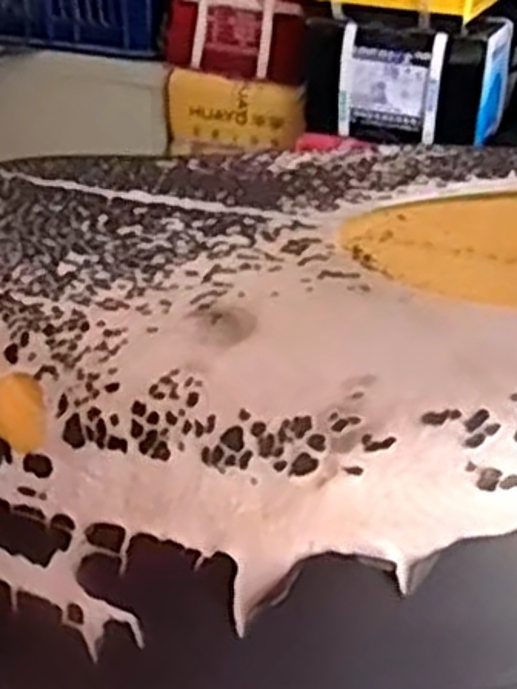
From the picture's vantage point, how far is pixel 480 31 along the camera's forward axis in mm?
1109

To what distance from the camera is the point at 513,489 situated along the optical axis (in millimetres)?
202

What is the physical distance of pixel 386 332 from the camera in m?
0.227

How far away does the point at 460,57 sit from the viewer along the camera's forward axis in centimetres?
111.7

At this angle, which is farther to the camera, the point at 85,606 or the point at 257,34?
the point at 257,34

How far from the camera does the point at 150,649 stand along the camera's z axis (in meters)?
0.227

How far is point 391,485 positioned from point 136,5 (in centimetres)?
123.1

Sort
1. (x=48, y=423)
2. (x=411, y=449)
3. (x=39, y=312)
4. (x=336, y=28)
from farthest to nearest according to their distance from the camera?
(x=336, y=28) → (x=39, y=312) → (x=48, y=423) → (x=411, y=449)

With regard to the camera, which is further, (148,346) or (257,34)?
(257,34)

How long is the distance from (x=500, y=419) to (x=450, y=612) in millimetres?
43

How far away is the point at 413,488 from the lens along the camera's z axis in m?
0.202

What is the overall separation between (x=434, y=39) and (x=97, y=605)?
99.5 centimetres

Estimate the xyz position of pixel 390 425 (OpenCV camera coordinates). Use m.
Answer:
(0.026, 0.016, 0.202)

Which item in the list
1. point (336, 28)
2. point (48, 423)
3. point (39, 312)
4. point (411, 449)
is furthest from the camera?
point (336, 28)

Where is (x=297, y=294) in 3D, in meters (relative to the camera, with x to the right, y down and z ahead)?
(0.010, -0.012, 0.252)

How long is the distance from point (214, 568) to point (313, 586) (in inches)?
0.83

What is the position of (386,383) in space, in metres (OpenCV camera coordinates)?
(0.026, 0.008, 0.209)

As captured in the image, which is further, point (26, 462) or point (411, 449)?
point (26, 462)

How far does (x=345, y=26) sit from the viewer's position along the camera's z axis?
1.151 metres

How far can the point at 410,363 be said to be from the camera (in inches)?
8.40

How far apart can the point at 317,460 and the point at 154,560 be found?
44 millimetres

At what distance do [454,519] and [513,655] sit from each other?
0.134 feet

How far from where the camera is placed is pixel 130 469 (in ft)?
0.715
